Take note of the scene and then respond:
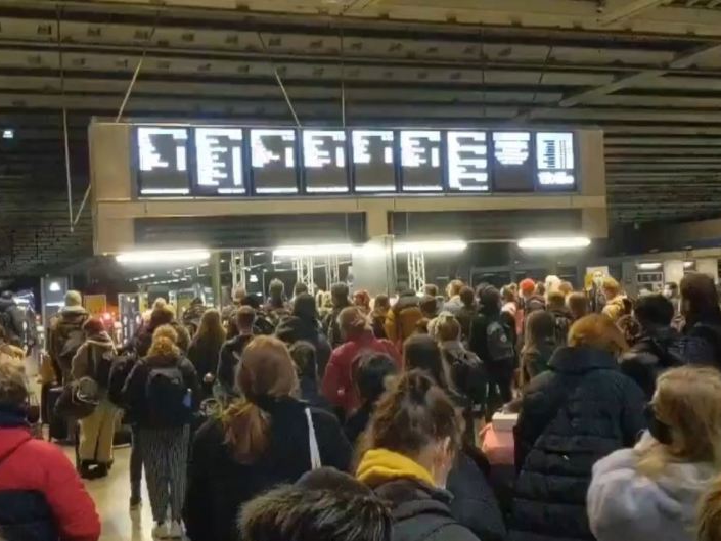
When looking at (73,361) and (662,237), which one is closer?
(73,361)

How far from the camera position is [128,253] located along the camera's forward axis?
275 inches

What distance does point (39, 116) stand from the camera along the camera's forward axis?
1131cm

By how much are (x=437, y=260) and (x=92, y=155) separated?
56.5ft

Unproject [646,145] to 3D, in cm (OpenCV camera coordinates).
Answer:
(473, -206, 1658)

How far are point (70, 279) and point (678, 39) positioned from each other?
32.5 metres

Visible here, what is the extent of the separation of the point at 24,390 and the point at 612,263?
16.6m

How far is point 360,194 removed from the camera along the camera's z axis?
7389mm

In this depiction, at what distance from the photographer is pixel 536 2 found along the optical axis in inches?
330

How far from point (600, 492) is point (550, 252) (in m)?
20.4

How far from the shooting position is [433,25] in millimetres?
8807

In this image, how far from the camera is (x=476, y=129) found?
7.69 meters

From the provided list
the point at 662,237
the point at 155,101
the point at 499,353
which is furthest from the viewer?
the point at 662,237

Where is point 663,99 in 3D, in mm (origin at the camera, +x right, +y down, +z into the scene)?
(4034, -2279, 13387)

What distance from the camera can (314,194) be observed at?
23.8 feet

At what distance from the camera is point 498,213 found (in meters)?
7.96

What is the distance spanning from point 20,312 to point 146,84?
21.3 feet

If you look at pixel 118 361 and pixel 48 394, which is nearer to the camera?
pixel 118 361

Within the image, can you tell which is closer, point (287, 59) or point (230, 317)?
point (230, 317)

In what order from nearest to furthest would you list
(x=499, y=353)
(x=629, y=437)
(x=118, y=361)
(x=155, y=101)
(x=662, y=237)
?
(x=629, y=437)
(x=118, y=361)
(x=499, y=353)
(x=155, y=101)
(x=662, y=237)

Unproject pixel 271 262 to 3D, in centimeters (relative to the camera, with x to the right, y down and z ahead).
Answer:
(-134, -12, 1489)

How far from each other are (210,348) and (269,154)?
1874 millimetres

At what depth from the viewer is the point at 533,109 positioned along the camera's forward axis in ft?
42.9
